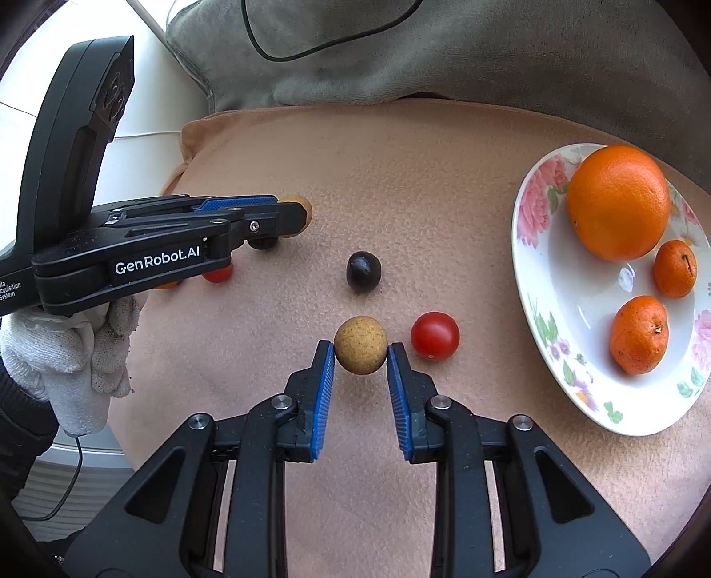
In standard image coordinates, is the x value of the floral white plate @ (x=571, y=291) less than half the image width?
no

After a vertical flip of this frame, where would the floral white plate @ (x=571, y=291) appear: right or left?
right

